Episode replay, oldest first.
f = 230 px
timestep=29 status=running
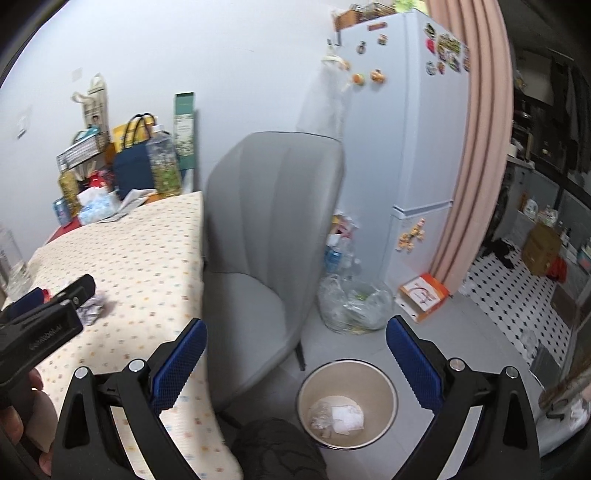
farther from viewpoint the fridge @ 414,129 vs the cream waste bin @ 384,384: The fridge.
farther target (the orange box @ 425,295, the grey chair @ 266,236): The orange box.
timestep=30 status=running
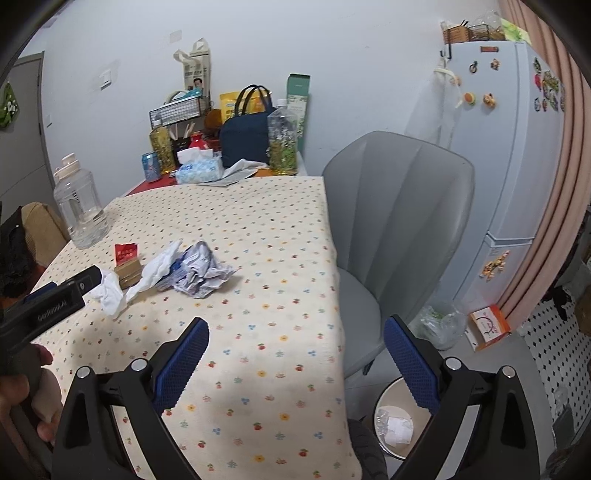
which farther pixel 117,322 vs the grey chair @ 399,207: The grey chair @ 399,207.
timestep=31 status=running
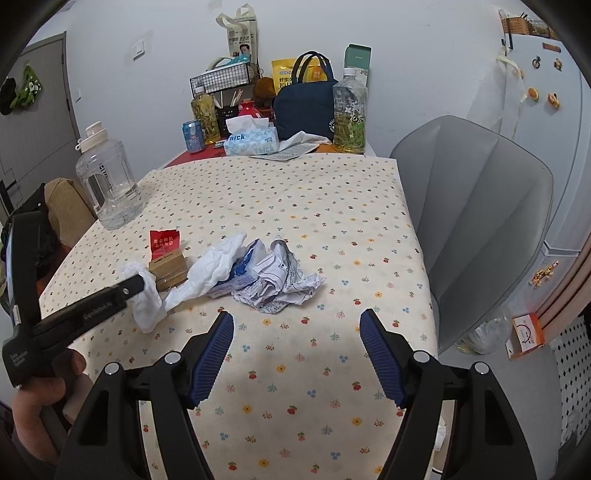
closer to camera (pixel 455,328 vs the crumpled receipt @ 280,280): The crumpled receipt @ 280,280.
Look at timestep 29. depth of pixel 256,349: 538 mm.
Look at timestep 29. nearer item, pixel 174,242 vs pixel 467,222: Pixel 174,242.
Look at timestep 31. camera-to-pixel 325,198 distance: 374 mm.
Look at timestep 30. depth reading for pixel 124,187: 1029 mm.
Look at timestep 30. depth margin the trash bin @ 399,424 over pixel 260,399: 337 mm.
